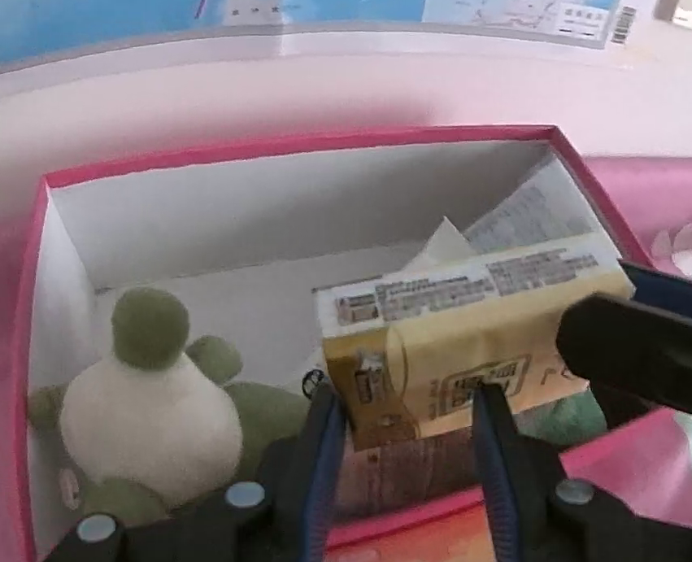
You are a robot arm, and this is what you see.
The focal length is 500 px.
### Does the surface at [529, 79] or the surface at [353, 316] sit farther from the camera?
the surface at [529, 79]

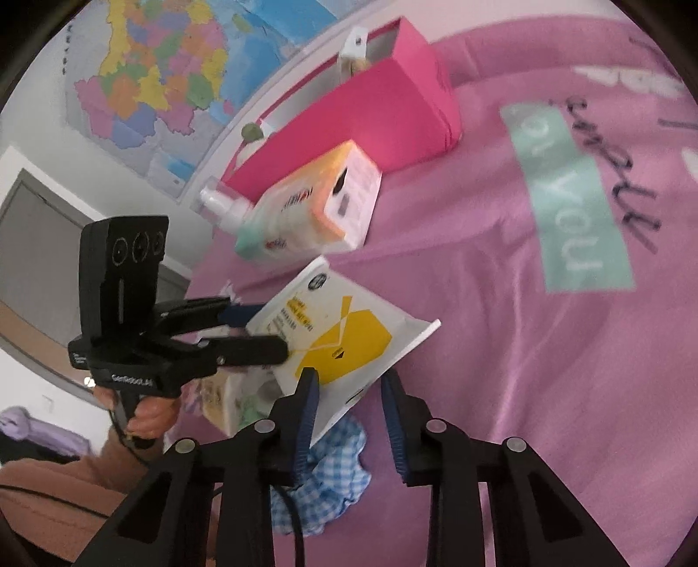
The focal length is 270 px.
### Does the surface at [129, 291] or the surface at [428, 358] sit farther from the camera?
the surface at [129, 291]

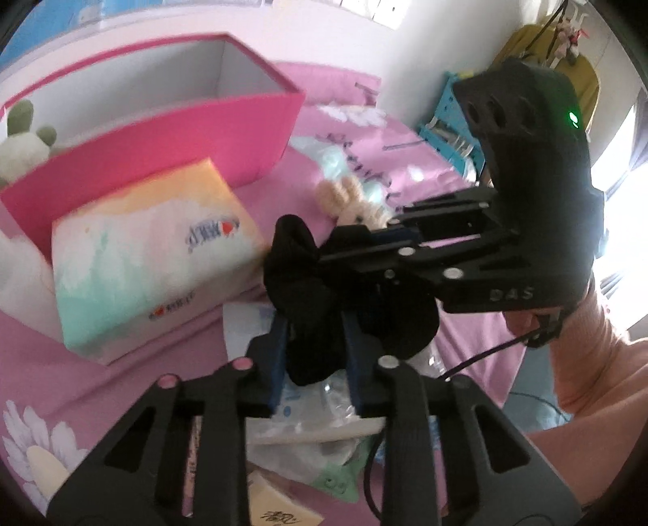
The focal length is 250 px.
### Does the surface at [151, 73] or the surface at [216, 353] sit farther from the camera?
the surface at [151, 73]

